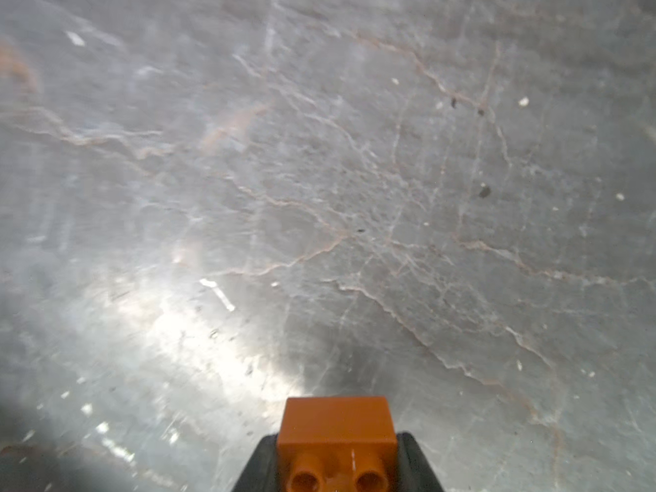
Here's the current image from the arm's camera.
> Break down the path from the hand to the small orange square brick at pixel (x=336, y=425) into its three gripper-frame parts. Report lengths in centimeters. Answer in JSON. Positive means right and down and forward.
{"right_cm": 0.0, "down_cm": -1.0, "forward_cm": 0.0}
